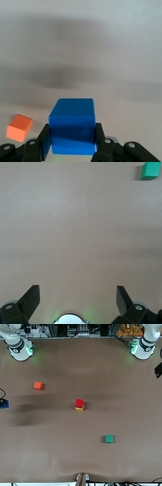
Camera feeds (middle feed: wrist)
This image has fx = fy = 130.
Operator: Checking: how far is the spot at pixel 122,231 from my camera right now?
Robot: 56.5 centimeters
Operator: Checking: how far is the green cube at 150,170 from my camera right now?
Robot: 46.0 centimeters
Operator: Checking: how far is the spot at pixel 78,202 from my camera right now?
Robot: 56.1 centimeters
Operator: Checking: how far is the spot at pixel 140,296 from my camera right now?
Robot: 62.3 centimeters
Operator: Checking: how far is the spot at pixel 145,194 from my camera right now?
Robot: 52.1 centimeters
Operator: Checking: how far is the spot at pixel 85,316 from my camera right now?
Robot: 68.8 centimeters
